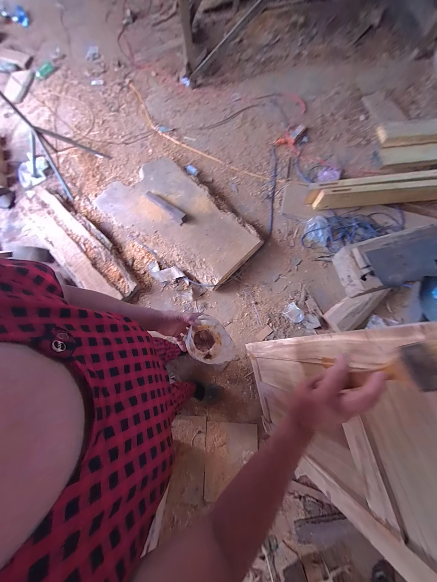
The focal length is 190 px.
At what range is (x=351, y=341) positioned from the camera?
1.322ft

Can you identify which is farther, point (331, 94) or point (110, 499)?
point (331, 94)

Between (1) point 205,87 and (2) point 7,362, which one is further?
(1) point 205,87

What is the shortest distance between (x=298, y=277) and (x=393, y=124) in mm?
1427

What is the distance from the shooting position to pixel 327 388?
0.283 meters

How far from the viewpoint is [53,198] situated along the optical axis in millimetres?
1586

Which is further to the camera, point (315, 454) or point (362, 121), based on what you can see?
point (362, 121)

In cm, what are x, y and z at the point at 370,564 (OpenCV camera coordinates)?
(68.9, 124.0, 87.6)

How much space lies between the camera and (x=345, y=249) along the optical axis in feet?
1.329

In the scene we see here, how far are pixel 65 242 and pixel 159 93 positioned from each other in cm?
187.4

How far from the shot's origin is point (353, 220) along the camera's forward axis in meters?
1.333

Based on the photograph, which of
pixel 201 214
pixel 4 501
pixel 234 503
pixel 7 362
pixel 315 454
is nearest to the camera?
pixel 4 501

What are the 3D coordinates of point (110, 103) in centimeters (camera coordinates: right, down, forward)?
(-107.3, -186.0, 191.6)

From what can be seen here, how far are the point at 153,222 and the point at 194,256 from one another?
402mm

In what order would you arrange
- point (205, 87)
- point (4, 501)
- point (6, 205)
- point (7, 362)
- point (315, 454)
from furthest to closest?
point (205, 87)
point (6, 205)
point (315, 454)
point (7, 362)
point (4, 501)

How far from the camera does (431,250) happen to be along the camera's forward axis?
0.372m

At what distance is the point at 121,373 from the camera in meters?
0.246

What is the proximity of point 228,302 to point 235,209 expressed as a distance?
0.719 metres

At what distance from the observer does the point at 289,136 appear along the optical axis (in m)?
1.619

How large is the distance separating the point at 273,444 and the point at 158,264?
49.19 inches

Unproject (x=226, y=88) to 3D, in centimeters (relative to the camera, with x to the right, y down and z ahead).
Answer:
(8.2, -199.1, 189.9)

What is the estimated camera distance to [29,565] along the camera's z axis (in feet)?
0.388

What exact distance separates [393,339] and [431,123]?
7.323 feet
